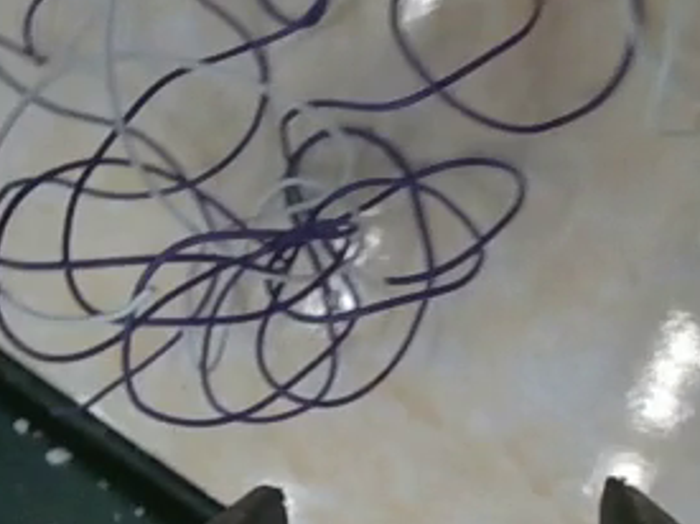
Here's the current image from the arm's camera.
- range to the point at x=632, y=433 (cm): 23.7
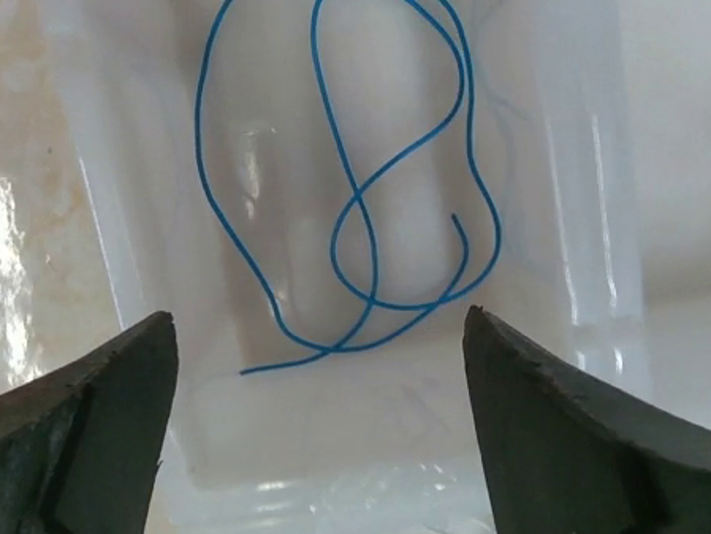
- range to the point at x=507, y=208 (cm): 18.4
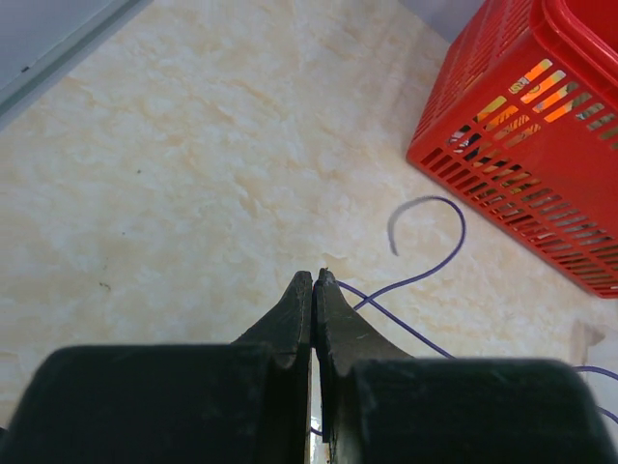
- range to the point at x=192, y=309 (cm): 33.7
